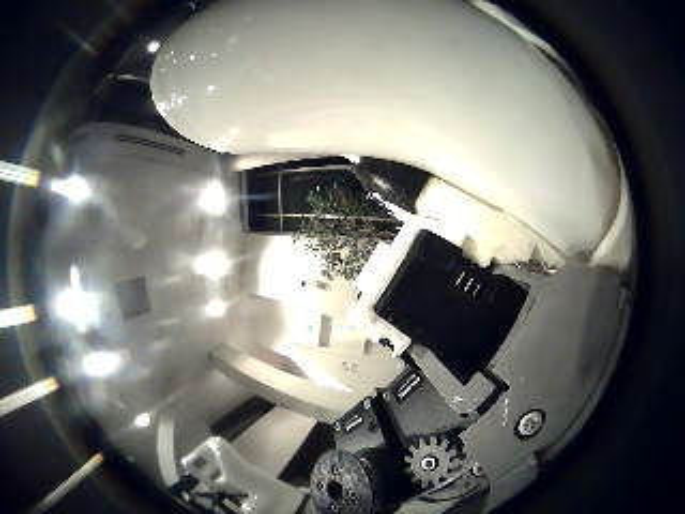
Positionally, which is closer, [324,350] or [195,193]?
[195,193]

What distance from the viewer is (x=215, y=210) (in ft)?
8.309

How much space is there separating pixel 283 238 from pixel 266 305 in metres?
1.520

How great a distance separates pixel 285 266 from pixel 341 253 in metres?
1.488

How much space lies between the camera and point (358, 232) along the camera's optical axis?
7.093 feet

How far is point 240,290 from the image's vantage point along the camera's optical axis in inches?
131.27

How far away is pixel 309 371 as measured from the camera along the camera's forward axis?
2965 millimetres

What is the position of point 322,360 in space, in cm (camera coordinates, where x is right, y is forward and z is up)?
(-37.8, 297.7, -224.7)

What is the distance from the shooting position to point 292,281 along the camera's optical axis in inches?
123.30

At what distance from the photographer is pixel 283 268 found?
3161 millimetres

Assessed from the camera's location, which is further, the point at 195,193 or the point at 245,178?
the point at 245,178

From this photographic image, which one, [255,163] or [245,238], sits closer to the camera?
[255,163]

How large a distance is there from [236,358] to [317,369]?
5.709 feet

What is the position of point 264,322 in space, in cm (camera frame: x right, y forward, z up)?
(-173.4, 334.2, -160.1)

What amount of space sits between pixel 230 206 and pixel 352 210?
2.487 m

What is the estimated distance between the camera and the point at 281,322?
323.1 cm

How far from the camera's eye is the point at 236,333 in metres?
3.203

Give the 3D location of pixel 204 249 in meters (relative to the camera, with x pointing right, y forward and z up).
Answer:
(-2.487, 2.437, 0.050)

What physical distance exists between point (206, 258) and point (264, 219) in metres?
1.397

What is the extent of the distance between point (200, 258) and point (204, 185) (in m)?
1.308

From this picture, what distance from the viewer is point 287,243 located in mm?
3117
